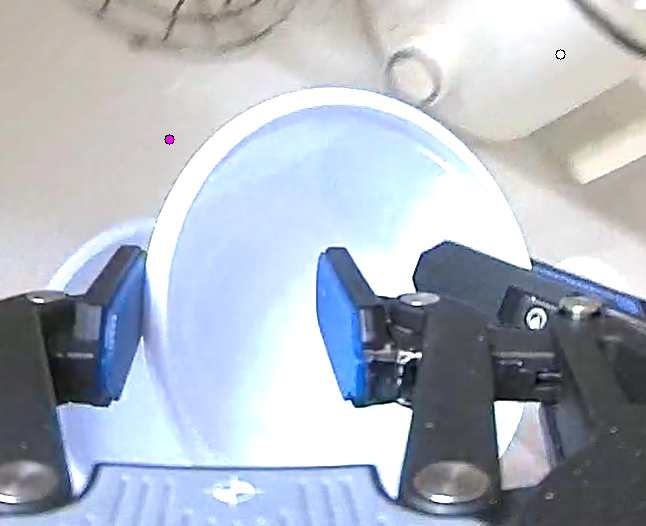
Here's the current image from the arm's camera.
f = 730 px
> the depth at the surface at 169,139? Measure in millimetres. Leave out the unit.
343
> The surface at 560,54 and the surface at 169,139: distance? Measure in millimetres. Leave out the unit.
209
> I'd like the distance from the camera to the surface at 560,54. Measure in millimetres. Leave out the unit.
372
